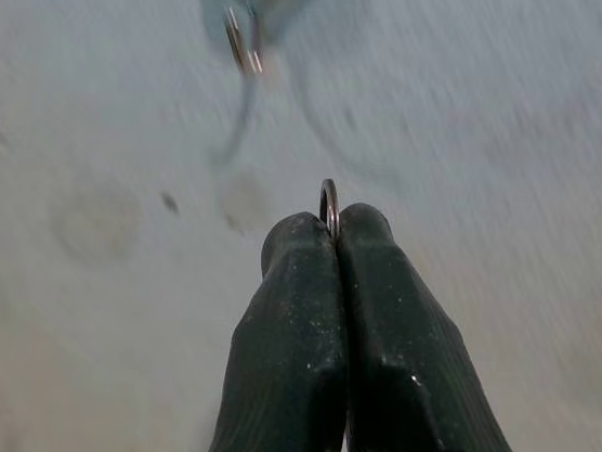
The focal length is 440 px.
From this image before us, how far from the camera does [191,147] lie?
186 millimetres

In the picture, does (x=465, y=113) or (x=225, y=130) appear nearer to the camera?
(x=465, y=113)

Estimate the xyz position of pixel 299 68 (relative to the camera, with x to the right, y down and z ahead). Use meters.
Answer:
(-0.001, -0.057, 0.155)

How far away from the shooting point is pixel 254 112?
171 mm

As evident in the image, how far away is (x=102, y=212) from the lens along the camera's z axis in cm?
21.9

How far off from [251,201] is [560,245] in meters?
0.115

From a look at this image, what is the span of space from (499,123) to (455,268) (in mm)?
54

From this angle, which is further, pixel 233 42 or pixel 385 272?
pixel 233 42

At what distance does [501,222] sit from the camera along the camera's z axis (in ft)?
0.480

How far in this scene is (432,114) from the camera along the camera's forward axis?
0.141 metres

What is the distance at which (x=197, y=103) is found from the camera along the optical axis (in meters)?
0.179

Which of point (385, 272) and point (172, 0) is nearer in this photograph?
point (385, 272)

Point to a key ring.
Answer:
(329, 203)

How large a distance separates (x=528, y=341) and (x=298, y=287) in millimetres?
126

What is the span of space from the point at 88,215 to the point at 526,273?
0.203m

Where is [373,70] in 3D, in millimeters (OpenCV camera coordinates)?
(24, -52, 144)

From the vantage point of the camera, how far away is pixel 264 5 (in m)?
0.150

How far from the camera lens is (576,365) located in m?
0.153
